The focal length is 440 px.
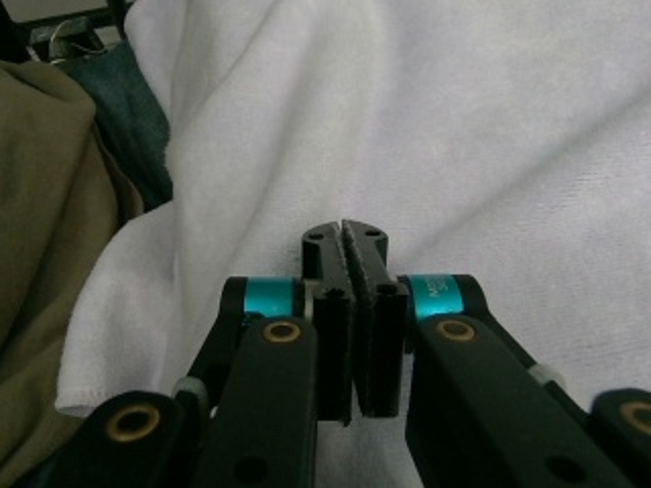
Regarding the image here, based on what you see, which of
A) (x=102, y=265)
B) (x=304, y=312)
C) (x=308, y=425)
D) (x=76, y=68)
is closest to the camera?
(x=308, y=425)

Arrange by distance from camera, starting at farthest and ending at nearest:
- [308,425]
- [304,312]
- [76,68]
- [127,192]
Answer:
[76,68], [127,192], [304,312], [308,425]

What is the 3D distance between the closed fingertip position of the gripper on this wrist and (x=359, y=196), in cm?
2.8

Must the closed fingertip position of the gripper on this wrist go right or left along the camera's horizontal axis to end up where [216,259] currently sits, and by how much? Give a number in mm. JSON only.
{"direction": "left", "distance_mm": 34}

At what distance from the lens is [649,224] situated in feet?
0.387

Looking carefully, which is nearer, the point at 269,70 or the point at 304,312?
the point at 304,312

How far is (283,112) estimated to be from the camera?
0.150m

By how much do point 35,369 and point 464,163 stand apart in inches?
7.65

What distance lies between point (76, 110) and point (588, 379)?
0.864 feet

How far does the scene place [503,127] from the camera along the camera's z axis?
0.138 metres

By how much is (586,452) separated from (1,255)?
0.707 feet

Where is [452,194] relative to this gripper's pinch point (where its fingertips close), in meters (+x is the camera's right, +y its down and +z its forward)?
(0.035, -0.020, 0.015)

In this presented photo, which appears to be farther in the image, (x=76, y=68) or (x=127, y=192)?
(x=76, y=68)

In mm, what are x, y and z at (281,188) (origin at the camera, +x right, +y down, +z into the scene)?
(-13, -17, 133)

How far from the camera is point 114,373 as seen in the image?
171 millimetres

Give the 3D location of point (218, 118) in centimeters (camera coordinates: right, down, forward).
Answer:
(-3.7, -4.3, 14.9)

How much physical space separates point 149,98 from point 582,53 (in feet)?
0.821

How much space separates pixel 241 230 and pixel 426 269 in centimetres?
5.7

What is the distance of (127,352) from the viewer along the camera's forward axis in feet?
0.576

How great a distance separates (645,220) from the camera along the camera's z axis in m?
0.118

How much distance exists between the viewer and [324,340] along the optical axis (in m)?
0.080

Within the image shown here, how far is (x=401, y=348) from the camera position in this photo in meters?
0.081

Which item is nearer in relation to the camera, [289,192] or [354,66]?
[289,192]

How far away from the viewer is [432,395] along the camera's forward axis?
0.068 metres

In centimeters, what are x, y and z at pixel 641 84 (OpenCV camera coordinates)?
(9.6, -4.9, 14.1)

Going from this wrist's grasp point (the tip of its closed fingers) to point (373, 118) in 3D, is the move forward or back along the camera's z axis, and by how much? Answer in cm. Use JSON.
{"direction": "forward", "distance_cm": 3.2}

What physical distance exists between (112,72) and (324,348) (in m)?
0.301
